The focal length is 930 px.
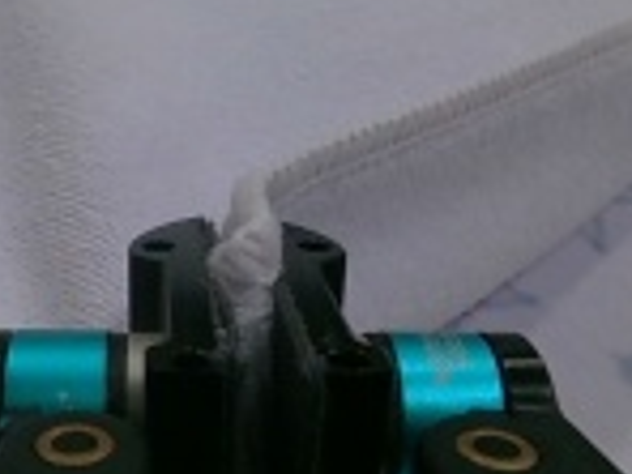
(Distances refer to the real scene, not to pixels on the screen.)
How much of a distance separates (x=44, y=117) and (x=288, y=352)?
0.430ft

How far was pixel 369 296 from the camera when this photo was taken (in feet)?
0.532

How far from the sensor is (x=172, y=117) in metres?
0.209

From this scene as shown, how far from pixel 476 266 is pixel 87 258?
0.073 m

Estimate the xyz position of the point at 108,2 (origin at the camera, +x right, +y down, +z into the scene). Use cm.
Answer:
(-5.5, -6.2, 23.9)

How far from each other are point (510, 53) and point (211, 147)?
96 millimetres

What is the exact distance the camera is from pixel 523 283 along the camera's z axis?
7.77 inches

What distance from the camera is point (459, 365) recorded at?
0.283 ft

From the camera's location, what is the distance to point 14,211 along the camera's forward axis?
0.176 metres

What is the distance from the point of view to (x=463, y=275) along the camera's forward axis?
180 mm

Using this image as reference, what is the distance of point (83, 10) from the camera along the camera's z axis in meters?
0.233

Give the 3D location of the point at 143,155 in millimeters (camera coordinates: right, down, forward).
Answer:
(-37, -17, 197)

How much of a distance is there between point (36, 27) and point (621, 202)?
0.470 ft

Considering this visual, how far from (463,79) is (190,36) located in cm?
7.0

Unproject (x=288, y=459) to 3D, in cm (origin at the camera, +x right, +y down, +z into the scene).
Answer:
(-0.3, 2.0, 8.6)

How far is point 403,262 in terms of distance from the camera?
0.169 m

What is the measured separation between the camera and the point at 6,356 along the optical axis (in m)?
0.082
